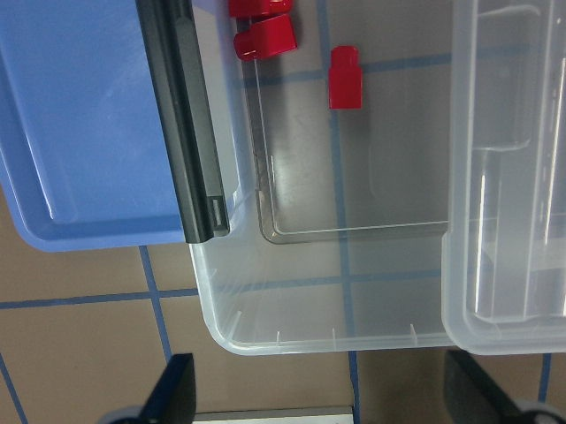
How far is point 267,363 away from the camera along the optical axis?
0.532 meters

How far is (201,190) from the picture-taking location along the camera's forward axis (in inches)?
11.15

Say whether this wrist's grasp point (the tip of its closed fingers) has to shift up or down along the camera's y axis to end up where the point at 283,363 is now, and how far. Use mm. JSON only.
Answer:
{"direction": "down", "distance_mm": 137}

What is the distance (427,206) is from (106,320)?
419 mm

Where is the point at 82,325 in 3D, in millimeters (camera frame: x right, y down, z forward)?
(-263, 145, 531)

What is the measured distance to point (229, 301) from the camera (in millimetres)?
340

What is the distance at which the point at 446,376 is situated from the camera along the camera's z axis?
0.474 ft

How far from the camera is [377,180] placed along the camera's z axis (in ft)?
1.469

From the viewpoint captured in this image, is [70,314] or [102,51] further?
[70,314]

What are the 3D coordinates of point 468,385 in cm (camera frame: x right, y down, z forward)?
(5.6, 5.3, 12.5)

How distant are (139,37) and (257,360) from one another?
40.4 cm

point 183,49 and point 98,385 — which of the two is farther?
point 98,385

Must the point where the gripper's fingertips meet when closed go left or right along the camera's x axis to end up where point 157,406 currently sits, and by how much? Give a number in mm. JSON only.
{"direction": "left", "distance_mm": 47}

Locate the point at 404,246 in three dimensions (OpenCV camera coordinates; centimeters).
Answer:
(13.5, 3.7, 46.3)

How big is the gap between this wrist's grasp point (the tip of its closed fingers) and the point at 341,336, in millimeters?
171

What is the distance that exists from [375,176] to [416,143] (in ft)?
0.179

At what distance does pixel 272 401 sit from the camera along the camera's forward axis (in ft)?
1.810

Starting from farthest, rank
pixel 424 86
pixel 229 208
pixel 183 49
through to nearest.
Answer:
pixel 424 86, pixel 229 208, pixel 183 49

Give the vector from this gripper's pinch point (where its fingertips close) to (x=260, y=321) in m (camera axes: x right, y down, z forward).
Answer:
(-0.034, 0.035, 0.188)

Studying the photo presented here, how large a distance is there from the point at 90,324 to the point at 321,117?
0.392 m

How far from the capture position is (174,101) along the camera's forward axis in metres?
0.261

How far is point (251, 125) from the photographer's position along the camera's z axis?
436 millimetres

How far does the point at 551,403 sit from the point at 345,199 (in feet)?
1.277

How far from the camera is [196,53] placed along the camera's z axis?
0.851 ft

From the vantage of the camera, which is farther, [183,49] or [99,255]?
[99,255]

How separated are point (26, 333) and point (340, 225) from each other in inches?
17.16

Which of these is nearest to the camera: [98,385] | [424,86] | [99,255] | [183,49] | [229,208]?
[183,49]
